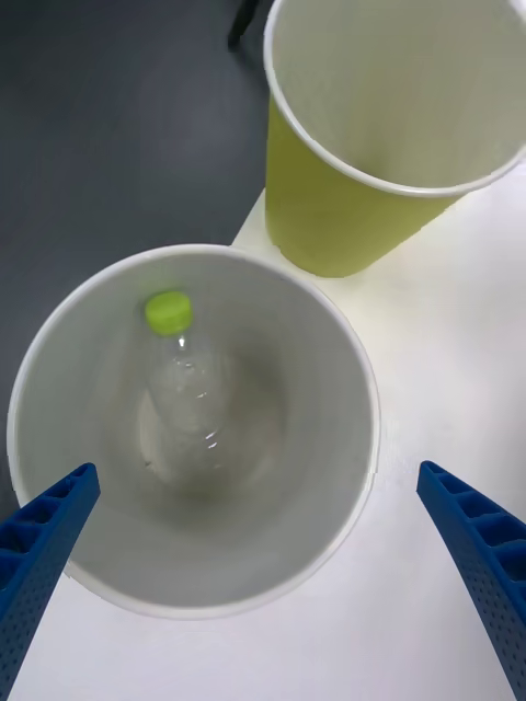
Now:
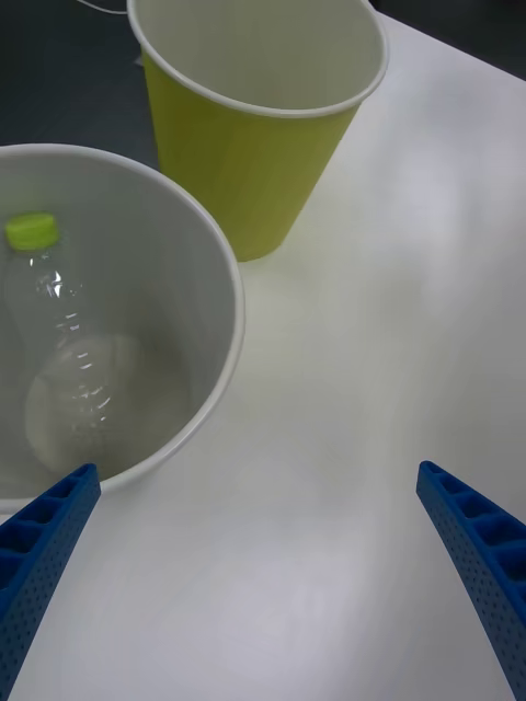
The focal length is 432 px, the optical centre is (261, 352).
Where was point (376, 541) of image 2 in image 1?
[447, 566]
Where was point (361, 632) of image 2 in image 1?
[425, 644]
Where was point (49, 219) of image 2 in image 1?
[185, 304]
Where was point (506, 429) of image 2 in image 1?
out of view
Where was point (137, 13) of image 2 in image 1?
[274, 62]
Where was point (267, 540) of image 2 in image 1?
[348, 557]
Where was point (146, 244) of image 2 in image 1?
[271, 319]
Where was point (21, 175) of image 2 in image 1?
[166, 270]
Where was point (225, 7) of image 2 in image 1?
[357, 17]
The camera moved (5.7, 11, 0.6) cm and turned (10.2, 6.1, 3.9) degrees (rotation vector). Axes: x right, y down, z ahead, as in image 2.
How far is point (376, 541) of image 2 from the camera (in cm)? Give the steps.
In image 1: (447, 566)
Lens distortion: small
With the camera's turn undone = (447, 566) rotated by (-10.2, -6.1, -3.9) degrees = (429, 647)
Parallax in y = 647 - 541 = 106 px
Pixels from centre = 647 - 352 = 295 px
Depth = (focal length × move down - pixels from centre × move ahead) / parallax = (432 × 11 - 295 × 0.6) / 106 = (4752 - 177) / 106 = 4575 / 106 = 43.2 cm
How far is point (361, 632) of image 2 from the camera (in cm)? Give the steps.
In image 1: (425, 644)
Lens distortion: small
With the camera's turn undone = (425, 644) rotated by (-10.2, -6.1, -3.9) degrees = (418, 745)
Parallax in y = 745 - 632 = 113 px
Pixels from centre = 745 - 352 = 393 px
Depth = (focal length × move down - pixels from centre × move ahead) / parallax = (432 × 11 - 393 × 0.6) / 113 = (4752 - 235.8) / 113 = 4516.2 / 113 = 40.0 cm
